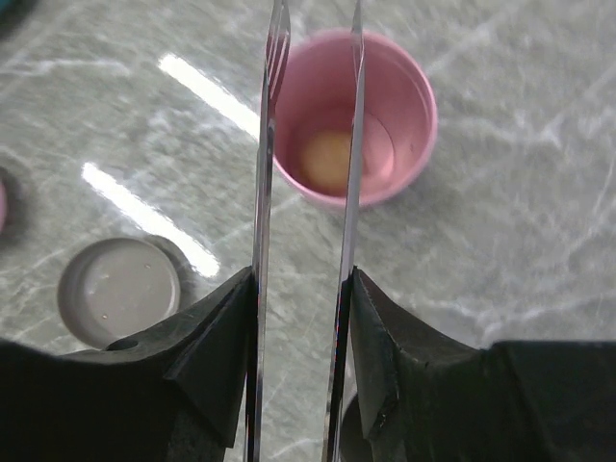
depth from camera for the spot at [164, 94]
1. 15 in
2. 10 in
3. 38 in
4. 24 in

1. 15 in

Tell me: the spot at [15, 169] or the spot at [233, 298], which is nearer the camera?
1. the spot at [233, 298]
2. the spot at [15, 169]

1. the spot at [233, 298]

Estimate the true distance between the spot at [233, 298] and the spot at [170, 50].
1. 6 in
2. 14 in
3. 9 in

2. 14 in

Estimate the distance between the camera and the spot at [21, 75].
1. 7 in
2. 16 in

2. 16 in

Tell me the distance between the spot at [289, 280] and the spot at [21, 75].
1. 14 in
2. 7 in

1. 14 in

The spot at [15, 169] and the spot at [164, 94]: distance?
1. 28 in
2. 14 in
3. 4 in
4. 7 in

4. 7 in

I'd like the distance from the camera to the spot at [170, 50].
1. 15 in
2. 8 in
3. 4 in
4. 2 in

1. 15 in

